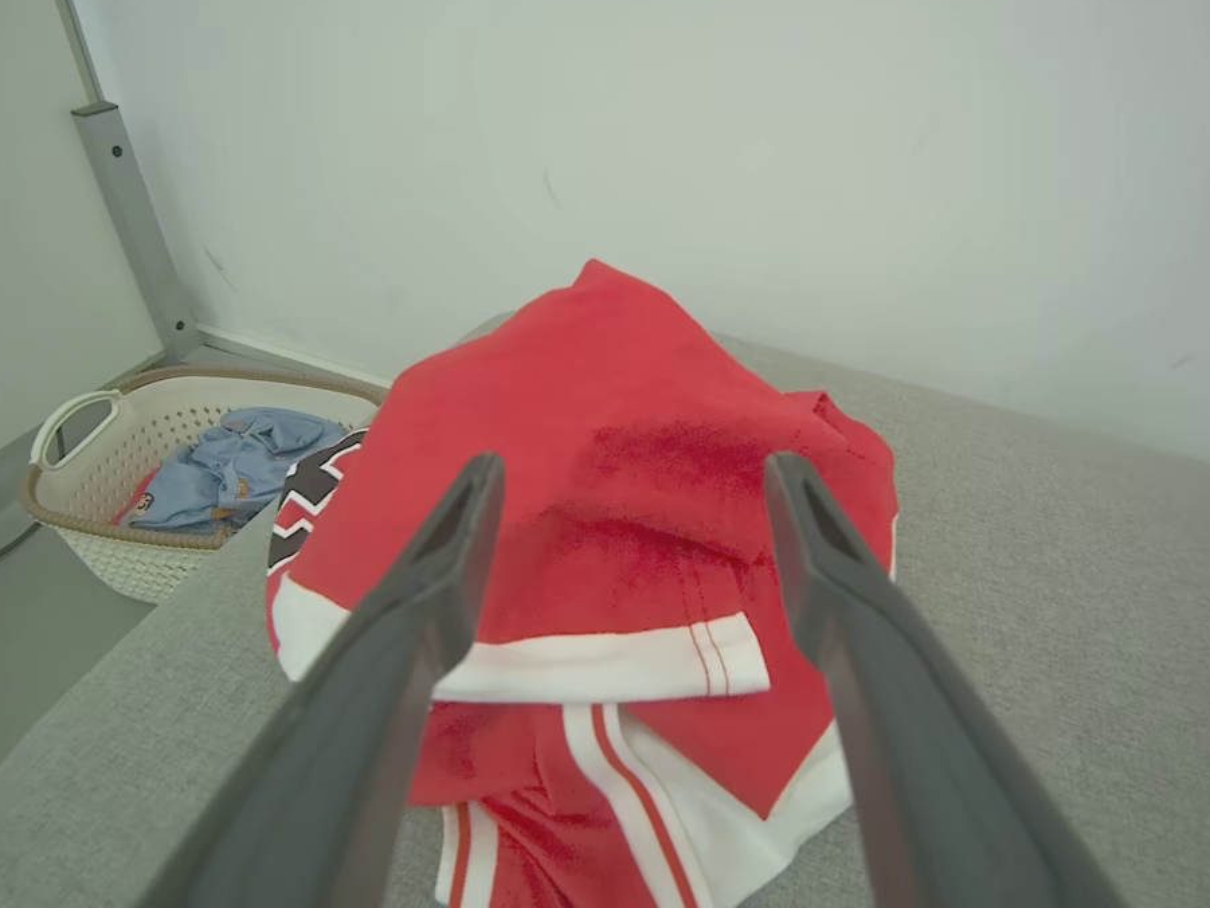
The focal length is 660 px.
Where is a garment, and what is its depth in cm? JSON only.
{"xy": [602, 478], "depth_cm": 18.8}
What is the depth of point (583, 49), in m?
0.53
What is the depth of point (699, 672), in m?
0.18
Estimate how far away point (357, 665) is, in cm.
6.8
